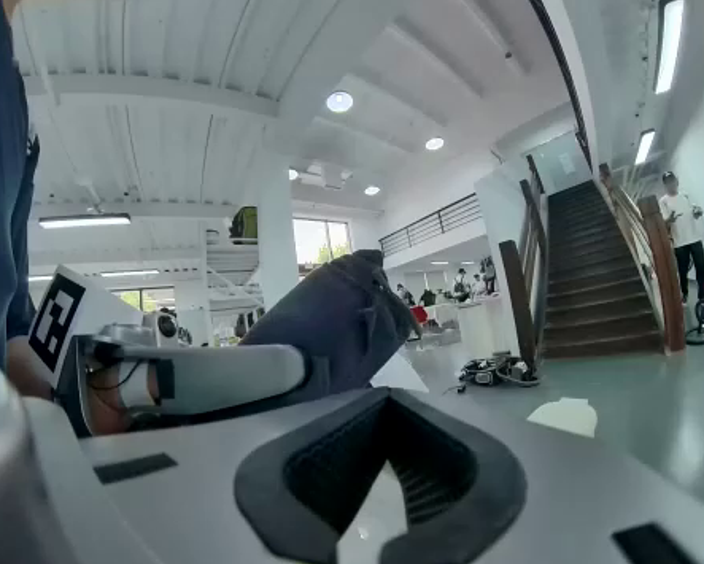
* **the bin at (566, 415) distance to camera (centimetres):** 56.4
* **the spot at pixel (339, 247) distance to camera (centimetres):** 892.5
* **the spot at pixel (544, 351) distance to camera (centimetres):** 193.0
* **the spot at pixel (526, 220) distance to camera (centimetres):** 297.8
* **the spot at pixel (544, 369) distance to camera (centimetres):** 171.8
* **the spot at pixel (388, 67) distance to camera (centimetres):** 423.0
